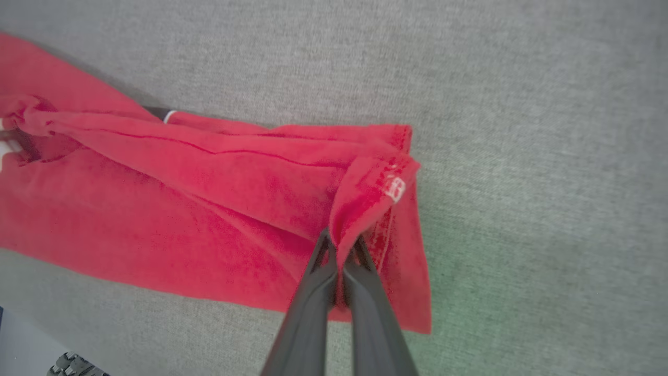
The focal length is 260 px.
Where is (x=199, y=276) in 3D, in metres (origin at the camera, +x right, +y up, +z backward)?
(-0.078, -0.040, -0.148)

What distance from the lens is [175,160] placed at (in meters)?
0.134

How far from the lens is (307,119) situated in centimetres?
13.5

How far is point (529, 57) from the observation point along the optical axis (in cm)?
11.4

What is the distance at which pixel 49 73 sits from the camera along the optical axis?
0.162 metres

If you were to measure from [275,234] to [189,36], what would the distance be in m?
0.138

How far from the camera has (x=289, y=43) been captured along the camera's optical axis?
14.1cm

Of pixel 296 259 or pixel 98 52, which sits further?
pixel 98 52

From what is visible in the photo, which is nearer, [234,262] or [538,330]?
[538,330]

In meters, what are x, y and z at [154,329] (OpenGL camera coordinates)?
(-0.117, -0.079, -0.164)

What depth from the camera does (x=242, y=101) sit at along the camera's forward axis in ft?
0.476

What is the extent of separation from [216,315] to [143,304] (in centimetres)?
5.7

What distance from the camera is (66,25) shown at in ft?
0.627

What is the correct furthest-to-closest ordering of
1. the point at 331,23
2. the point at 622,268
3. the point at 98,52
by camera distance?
the point at 98,52 → the point at 331,23 → the point at 622,268

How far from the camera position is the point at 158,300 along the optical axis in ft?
0.530

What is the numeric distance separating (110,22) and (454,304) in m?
0.287

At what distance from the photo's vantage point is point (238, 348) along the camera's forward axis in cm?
14.8

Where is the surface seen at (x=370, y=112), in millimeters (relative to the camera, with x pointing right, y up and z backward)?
(18, 48, -128)

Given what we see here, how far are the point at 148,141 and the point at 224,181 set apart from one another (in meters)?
0.050

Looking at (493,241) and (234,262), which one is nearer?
(493,241)

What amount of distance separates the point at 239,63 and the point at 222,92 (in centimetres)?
1.9

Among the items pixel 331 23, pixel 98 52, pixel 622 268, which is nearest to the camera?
pixel 622 268

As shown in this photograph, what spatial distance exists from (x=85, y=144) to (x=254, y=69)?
0.362 feet
